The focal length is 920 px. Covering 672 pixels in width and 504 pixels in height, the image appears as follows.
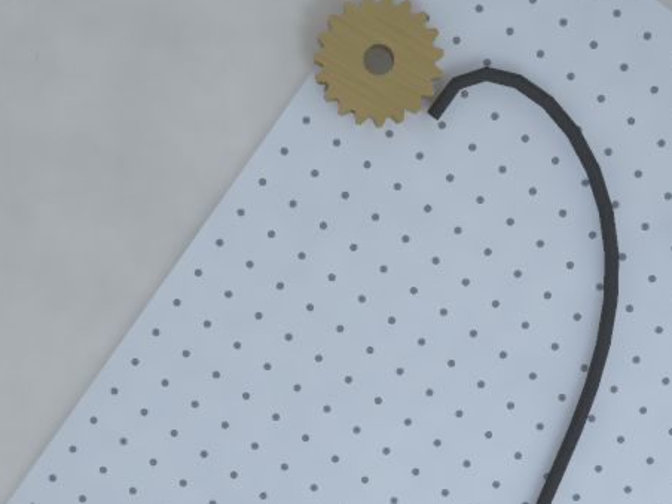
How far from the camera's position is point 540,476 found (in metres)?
0.383

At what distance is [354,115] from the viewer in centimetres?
37.3

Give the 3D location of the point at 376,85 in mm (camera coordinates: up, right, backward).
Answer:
(65, 16, -361)

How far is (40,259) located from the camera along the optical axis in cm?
37.6

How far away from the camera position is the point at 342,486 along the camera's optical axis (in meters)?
0.382

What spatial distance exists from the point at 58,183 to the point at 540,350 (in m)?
0.210

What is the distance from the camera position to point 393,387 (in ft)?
1.247

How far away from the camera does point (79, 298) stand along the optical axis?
0.378 metres

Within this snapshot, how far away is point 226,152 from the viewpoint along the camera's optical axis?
0.375 meters

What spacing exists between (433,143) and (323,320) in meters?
0.085

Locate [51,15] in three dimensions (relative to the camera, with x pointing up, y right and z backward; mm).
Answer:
(95, -115, -370)

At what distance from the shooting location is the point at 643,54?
0.373m

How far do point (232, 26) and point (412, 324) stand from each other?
142 millimetres

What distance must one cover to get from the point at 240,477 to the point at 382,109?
0.163 m
